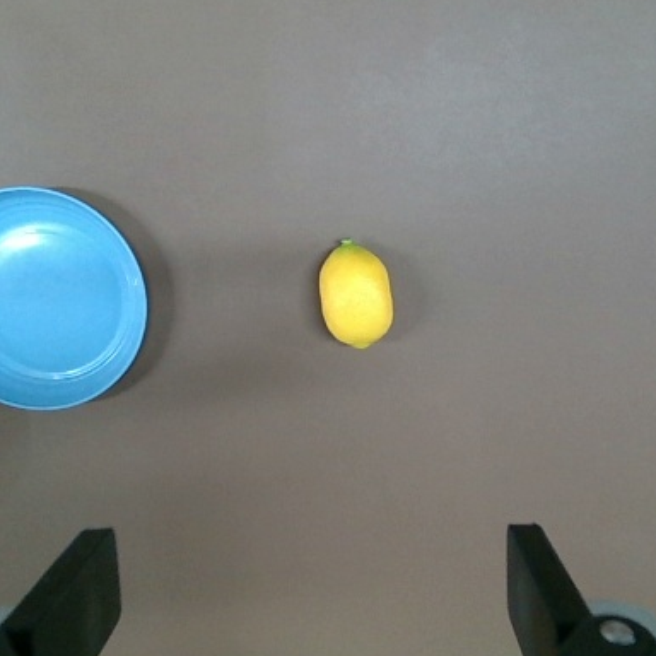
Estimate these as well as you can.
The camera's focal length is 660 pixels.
left/right + up/down from the gripper's centerline to the lemon
Use cm.
right 1.3 centimeters and up 2.0 centimeters

How far ahead, along the approach direction, is the lemon from the gripper fingers in cm?
about 36.7 centimeters

